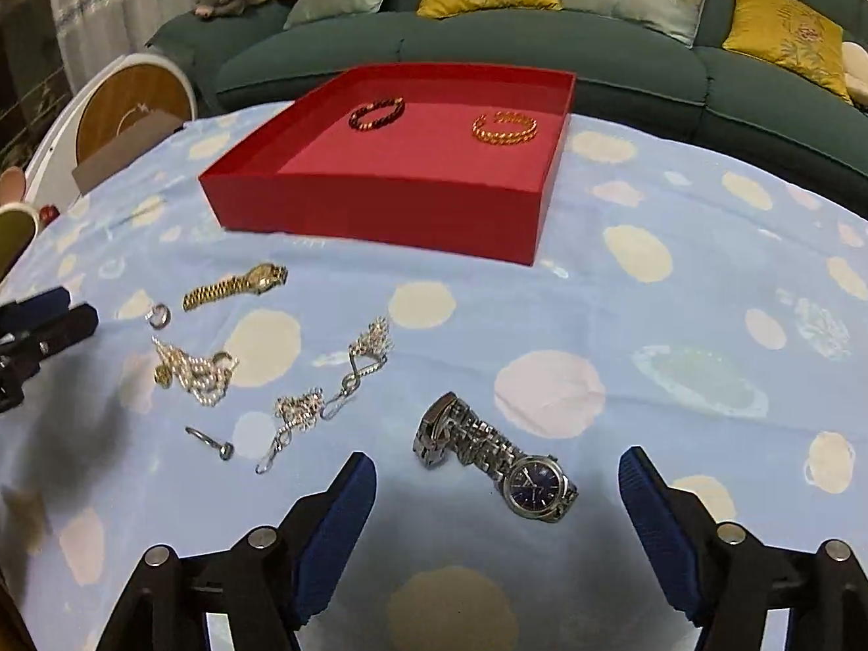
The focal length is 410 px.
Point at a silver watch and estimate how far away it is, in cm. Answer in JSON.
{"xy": [536, 486], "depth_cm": 14.3}
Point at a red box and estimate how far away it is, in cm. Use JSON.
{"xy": [415, 181], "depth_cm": 18.7}
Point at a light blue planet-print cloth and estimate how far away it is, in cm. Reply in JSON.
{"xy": [700, 312], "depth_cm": 20.2}
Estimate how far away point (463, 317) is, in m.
0.20
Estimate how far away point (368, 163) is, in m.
0.29
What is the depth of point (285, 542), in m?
0.07
